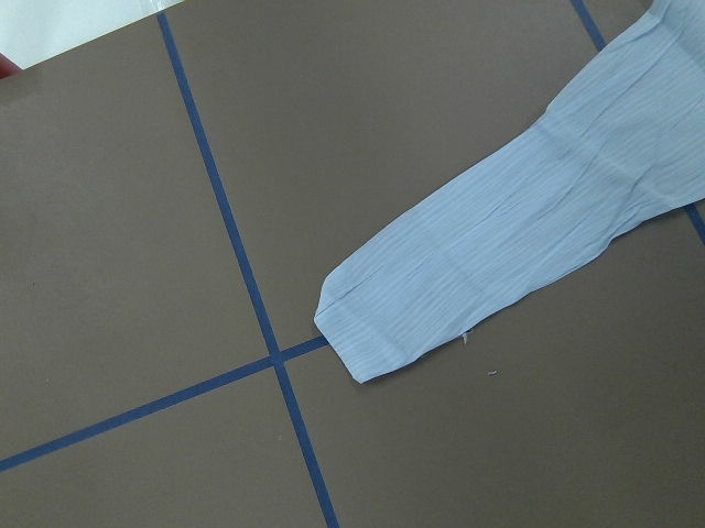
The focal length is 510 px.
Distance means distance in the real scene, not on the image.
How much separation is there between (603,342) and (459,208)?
17.3 cm

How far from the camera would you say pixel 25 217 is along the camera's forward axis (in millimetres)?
532

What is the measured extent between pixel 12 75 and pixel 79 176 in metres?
0.173

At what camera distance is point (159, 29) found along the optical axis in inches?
21.92

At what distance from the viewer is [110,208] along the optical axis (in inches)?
20.59

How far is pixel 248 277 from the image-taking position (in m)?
0.494

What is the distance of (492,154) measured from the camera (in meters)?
0.490

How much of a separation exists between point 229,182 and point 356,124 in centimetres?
13.9

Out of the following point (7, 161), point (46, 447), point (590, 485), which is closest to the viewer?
point (590, 485)

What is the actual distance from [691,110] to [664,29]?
8.7cm

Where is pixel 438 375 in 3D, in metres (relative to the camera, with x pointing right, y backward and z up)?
(0.077, -0.459, -0.097)

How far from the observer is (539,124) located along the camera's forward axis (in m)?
0.490

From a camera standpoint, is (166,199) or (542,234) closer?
(542,234)

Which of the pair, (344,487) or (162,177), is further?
(162,177)

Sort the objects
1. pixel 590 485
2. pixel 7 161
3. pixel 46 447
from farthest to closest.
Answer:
pixel 7 161, pixel 46 447, pixel 590 485

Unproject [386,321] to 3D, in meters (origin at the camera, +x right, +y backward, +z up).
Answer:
(0.030, -0.469, -0.050)

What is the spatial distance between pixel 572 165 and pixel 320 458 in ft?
1.165

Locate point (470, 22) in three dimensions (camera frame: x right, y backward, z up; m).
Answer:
(0.119, -0.518, 0.248)

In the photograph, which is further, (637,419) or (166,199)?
(166,199)

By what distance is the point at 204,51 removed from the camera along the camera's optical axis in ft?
1.790

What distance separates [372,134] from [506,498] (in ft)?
1.162

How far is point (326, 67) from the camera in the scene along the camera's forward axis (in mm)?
527

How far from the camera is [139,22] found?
22.11 inches
